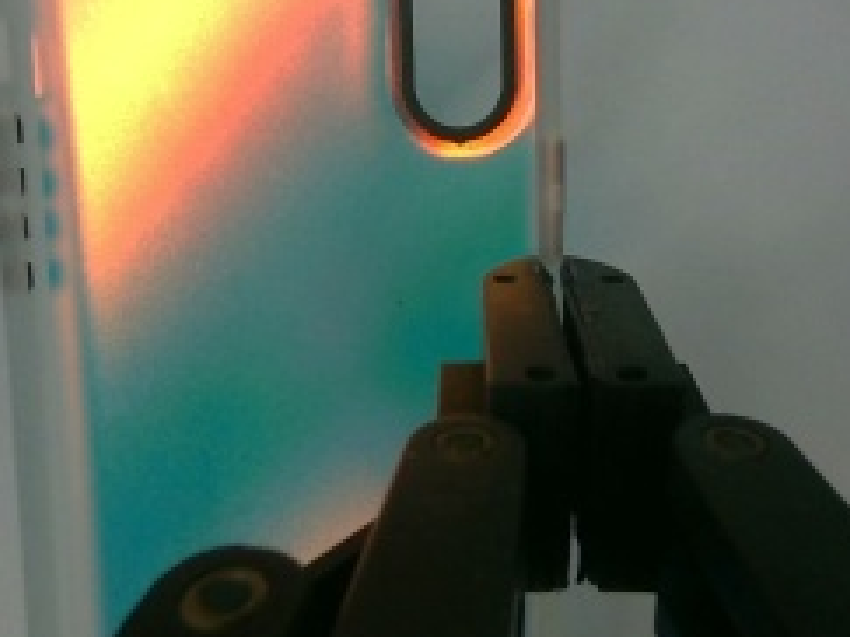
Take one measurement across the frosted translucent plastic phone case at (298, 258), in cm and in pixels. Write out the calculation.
Real span ≈ 8.7 cm
Edge pixels: (6, 278), (554, 241)
Apparent span = sqrt((554 - 6)^2 + (278 - 241)^2) = 549 px
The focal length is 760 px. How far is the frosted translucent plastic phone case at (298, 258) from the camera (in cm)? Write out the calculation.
Distance = focal length * real span / apparent span = 760 * 8.7 / 549 = 12.0 cm
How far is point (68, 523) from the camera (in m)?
0.12
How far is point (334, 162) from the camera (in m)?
0.12
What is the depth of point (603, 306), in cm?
9.2
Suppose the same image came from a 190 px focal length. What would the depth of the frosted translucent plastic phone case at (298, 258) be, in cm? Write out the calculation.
Distance = focal length * real span / apparent span = 190 * 8.7 / 549 = 3.0 cm
